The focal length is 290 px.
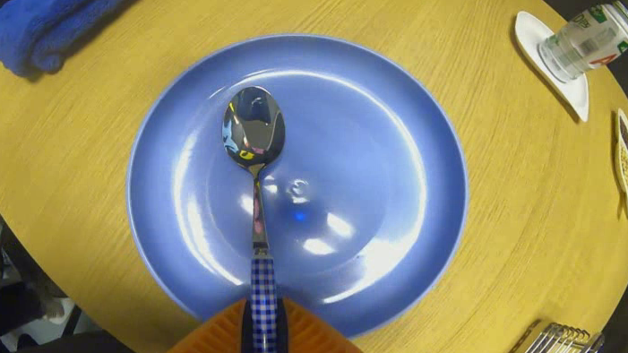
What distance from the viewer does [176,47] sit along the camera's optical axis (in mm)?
196

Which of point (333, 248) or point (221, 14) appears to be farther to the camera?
point (221, 14)

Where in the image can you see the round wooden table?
[63,152]

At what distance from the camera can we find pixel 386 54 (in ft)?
0.705

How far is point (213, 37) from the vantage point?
20.1 centimetres

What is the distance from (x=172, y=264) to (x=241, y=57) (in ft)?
0.492

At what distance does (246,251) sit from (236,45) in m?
0.144

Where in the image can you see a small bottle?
(588, 40)

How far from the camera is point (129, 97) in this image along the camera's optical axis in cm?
18.1

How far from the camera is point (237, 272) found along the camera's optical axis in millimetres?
158

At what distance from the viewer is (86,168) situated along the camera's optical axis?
0.165 meters

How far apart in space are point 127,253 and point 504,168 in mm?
293

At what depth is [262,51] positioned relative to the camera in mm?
172

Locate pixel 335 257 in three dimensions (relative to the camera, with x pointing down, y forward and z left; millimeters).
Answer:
(55, 170, -14)

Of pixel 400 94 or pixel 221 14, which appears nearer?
pixel 400 94

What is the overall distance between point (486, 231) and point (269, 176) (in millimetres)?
169

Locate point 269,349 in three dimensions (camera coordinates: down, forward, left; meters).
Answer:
(0.084, 0.103, 0.016)

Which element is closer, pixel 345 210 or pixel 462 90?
pixel 345 210

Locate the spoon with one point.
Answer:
(254, 129)

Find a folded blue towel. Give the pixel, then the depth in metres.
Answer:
[67, 4], 0.134 metres

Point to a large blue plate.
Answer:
(367, 197)

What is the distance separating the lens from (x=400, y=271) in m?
0.168

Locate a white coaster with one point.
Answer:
(572, 96)
